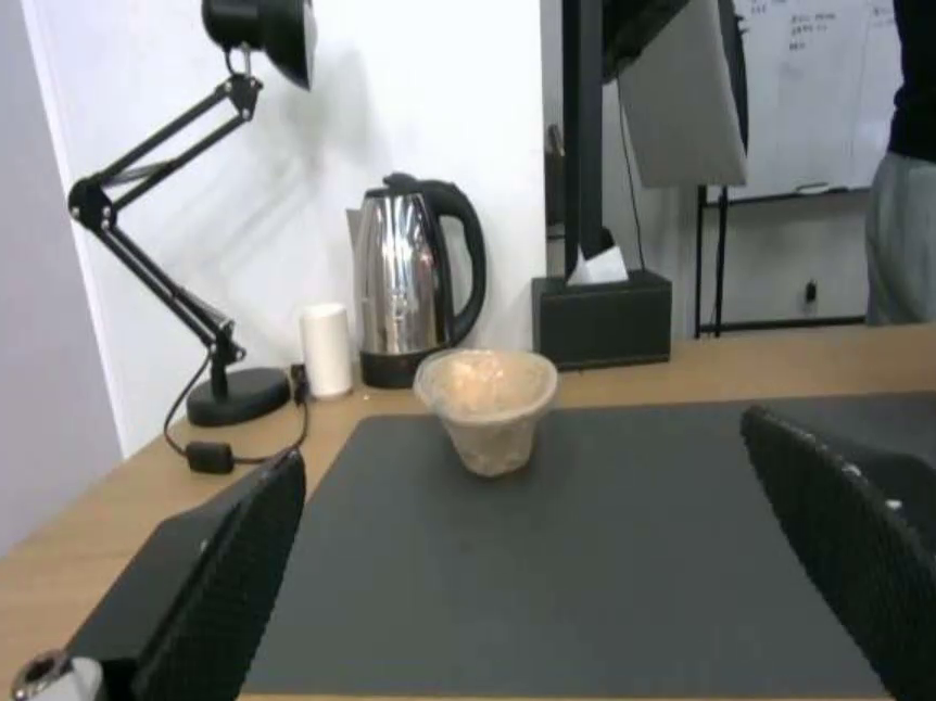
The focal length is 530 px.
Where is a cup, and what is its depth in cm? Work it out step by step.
Pixel: (323, 321)
Edges: (303, 354), (352, 346)
Span in the image = sqrt((352 - 303)**2 + (354 - 346)**2) = 50 px
Actual span ~ 6.9 cm
Distance = focal length * actual span / span in the image = 530 * 6.9 / 50 = 73.1 cm
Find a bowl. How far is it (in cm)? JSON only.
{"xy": [489, 397], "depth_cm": 61.3}
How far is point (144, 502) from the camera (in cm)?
53.3
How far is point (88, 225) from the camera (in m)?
0.670
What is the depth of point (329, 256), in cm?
90.2
